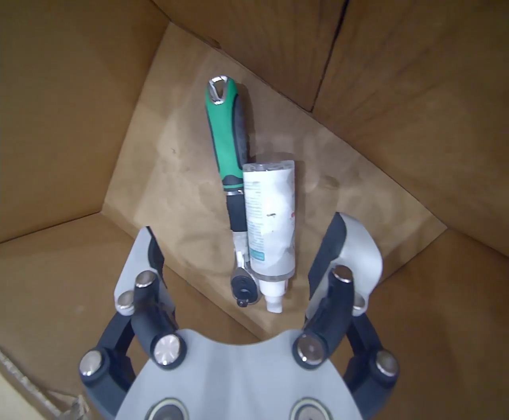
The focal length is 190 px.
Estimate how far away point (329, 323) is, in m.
0.066
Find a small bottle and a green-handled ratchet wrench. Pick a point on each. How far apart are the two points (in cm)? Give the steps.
Small bottle: at (269, 184), depth ≈ 14.4 cm
Green-handled ratchet wrench: at (225, 114), depth ≈ 14.4 cm
Difference in the image plane ≈ 6.4 cm
Depth difference = 14.4 - 14.4 = 0.0 cm
Straight-line distance = sqrt(difference in the image plane^2 + depth difference^2) = sqrt(6.4^2 + 0.0^2) = 6.4 cm
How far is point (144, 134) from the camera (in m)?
0.195
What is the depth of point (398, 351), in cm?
12.1
